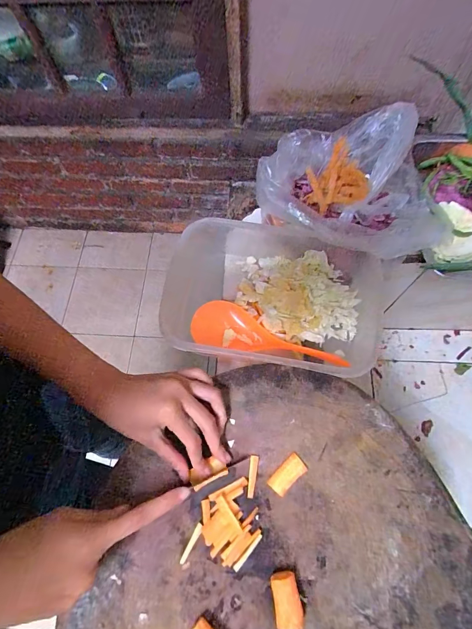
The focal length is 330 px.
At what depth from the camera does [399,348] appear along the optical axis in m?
0.697

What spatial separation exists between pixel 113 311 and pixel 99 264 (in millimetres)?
218

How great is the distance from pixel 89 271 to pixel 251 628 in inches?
52.13

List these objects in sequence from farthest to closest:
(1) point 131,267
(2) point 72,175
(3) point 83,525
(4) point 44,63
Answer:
(1) point 131,267 > (2) point 72,175 > (4) point 44,63 > (3) point 83,525

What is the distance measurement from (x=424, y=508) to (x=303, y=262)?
29.3 cm

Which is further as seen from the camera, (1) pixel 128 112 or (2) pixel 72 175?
(2) pixel 72 175

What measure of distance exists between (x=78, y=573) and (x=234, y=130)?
41.01 inches

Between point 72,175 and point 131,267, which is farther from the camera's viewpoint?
point 131,267

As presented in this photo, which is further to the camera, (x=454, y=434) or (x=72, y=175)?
(x=72, y=175)

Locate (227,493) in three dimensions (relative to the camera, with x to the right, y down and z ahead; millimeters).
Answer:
(-8, 168, 309)

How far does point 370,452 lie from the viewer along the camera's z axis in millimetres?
324

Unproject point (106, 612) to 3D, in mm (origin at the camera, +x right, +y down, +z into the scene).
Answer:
(-111, 255, 280)

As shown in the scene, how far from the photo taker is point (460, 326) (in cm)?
69.0

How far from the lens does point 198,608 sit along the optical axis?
0.280m

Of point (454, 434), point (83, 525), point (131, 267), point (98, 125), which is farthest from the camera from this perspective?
point (131, 267)

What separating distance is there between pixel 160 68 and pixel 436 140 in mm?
725

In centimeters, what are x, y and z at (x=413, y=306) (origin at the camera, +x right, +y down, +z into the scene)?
(32.9, -1.5, 61.0)

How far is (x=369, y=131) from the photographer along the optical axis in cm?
42.9

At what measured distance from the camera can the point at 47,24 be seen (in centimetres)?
76.4

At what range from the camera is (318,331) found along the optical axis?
414 mm

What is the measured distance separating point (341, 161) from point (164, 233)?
1010 millimetres

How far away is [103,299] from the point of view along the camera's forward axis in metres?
1.321

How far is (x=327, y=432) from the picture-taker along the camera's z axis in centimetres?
33.0
